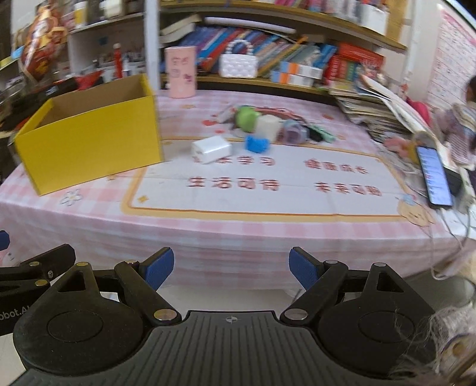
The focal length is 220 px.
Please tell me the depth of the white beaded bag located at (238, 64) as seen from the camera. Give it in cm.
64.7 centimeters.
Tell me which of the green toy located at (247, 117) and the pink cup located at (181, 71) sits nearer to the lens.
The green toy.
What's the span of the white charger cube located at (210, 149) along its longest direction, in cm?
6.9 centimeters.
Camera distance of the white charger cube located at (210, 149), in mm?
348 millimeters.
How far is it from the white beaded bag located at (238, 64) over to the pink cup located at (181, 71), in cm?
21.0 centimeters.
